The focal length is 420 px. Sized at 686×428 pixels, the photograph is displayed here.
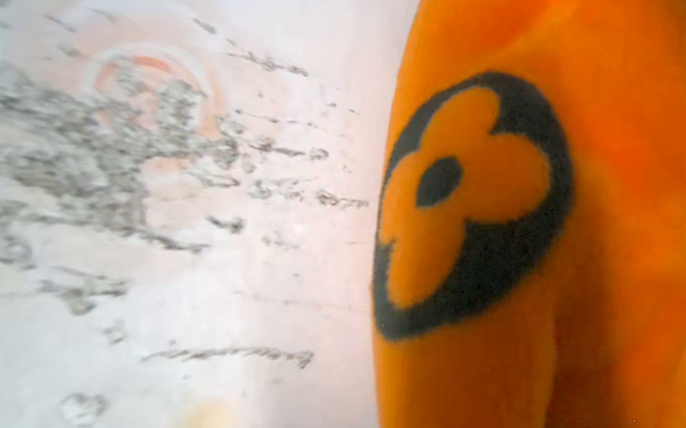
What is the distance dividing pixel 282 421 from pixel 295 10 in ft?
0.390

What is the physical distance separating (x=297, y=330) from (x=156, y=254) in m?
0.042

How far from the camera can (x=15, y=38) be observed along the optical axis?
0.128 meters

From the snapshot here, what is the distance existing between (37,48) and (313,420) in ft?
0.384

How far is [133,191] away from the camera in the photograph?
0.127m

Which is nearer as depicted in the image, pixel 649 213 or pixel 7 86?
pixel 649 213

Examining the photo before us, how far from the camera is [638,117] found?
0.239 ft

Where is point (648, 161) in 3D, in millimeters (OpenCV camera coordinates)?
(61, -10, 72)

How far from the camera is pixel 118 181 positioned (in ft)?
0.416

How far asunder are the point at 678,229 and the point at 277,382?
10.8cm

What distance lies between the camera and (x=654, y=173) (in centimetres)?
7.2

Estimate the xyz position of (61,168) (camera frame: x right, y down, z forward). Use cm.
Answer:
(-6.7, -1.1, 12.5)

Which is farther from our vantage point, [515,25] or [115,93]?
[115,93]

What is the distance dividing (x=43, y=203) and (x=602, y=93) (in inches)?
5.23

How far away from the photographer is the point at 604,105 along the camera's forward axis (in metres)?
0.074

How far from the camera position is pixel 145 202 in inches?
5.01

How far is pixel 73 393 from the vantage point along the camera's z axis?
118mm

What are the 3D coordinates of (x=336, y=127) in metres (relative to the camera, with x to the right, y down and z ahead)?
(-0.001, -0.027, 0.143)

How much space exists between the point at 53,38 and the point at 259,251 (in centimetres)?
7.4

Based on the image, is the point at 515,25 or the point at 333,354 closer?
the point at 515,25

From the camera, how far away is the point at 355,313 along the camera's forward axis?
0.440 ft
